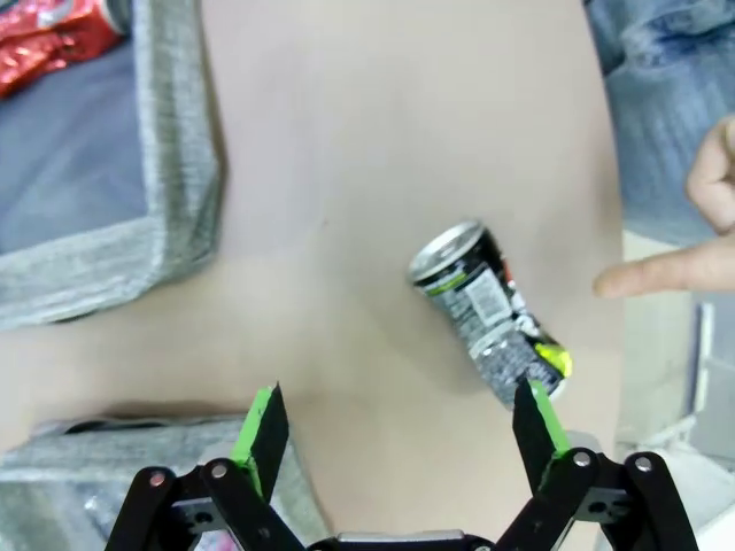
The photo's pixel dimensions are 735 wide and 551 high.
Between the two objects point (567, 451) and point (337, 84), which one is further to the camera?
point (337, 84)

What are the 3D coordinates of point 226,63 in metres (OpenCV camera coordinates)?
(-0.081, -0.134, 0.218)

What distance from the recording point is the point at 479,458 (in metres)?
0.270

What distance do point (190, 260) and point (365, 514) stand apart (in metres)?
0.207

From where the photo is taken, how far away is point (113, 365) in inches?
9.37

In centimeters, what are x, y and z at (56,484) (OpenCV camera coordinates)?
(-23.5, 15.1, 23.6)

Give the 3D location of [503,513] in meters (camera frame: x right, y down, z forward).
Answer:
(0.109, 0.174, 0.280)

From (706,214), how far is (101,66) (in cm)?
35.2

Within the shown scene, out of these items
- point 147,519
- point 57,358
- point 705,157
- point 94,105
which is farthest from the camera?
point 57,358

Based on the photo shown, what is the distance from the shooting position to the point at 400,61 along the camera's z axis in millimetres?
227

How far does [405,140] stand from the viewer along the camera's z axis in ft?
0.770

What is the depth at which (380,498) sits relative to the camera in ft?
0.878

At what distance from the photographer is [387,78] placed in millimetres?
228

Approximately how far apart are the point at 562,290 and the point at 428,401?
0.372 ft

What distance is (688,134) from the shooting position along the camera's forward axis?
0.269 m

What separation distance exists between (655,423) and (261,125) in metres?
1.776

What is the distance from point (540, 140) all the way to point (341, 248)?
144mm

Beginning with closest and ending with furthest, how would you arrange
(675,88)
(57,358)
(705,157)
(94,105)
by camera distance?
(705,157) → (94,105) → (57,358) → (675,88)

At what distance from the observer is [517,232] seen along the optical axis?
0.815 feet

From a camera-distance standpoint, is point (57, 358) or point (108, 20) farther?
point (57, 358)

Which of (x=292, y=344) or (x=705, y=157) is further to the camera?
(x=292, y=344)

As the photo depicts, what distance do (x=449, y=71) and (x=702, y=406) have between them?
6.306 feet

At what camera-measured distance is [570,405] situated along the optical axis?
270mm
